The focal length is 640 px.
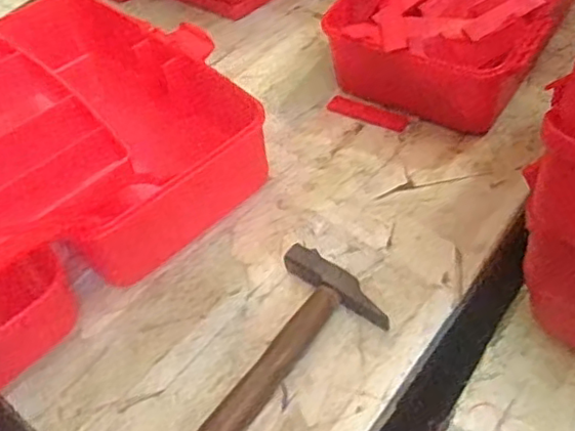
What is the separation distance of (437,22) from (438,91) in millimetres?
72

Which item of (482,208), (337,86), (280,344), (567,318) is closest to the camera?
(567,318)

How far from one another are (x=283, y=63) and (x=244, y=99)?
6.75 inches

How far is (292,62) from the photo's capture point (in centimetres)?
73.7

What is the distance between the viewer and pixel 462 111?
1.983ft

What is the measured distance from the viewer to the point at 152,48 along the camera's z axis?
2.192 feet

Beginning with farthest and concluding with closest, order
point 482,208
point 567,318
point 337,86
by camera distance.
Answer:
point 337,86
point 482,208
point 567,318

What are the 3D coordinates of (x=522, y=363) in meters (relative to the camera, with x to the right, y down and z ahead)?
(0.182, 0.115, 0.490)

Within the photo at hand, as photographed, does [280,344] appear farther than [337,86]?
No

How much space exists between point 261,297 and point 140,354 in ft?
0.34

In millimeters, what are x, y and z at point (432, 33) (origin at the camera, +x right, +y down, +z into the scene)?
(140, -177, 602)

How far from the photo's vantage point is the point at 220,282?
55.5cm

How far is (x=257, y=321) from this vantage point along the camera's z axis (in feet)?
1.72

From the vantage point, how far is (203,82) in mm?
618

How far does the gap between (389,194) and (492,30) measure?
0.18 meters

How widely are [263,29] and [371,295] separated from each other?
1.344 ft

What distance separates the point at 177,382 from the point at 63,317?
0.12 meters

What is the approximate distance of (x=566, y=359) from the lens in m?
0.49

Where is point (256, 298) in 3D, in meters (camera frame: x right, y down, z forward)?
(-0.024, 0.068, 0.540)

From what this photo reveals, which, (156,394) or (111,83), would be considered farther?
(111,83)

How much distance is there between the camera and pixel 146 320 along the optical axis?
0.54m

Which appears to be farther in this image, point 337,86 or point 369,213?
point 337,86

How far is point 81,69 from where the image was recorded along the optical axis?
0.73 metres
